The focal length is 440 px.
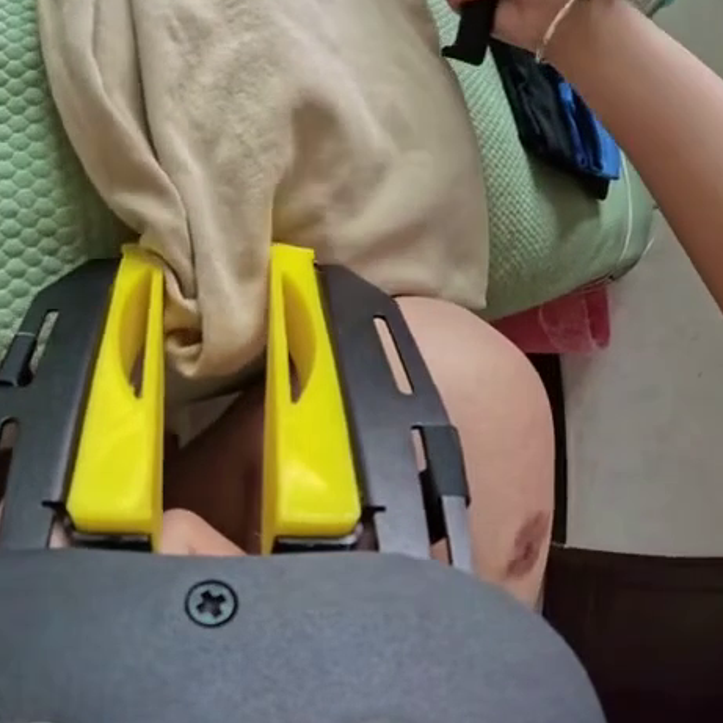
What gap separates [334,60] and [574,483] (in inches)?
62.54

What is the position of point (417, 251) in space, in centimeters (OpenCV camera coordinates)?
(3.2, -5.9, 24.1)

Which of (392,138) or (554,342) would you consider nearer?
(392,138)

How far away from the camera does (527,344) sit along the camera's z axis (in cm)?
116.3

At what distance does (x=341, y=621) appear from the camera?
5.4cm

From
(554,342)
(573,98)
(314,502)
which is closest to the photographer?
(314,502)

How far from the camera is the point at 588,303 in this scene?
3.737 feet

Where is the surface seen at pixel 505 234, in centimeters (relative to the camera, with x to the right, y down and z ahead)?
(11.6, -9.3, 33.6)

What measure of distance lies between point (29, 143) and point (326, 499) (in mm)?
149

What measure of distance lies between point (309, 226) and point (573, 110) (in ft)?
1.04

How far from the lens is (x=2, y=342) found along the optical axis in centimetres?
11.3

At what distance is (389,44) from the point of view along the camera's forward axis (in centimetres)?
22.6

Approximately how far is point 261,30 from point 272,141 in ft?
0.18

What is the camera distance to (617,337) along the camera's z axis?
1225 millimetres

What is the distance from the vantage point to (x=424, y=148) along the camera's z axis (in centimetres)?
24.1

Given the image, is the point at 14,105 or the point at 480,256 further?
the point at 480,256

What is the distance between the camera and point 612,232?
62.1 centimetres

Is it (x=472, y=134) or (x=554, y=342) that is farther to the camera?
(x=554, y=342)

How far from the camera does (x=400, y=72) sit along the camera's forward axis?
23.1 cm

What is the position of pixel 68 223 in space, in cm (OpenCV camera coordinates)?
(-10.0, -4.6, 12.3)

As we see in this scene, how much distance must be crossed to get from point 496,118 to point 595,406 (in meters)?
1.23

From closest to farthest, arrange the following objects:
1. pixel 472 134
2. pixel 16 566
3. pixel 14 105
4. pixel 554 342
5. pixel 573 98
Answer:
pixel 16 566 → pixel 14 105 → pixel 472 134 → pixel 573 98 → pixel 554 342

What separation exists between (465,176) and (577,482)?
4.824 feet
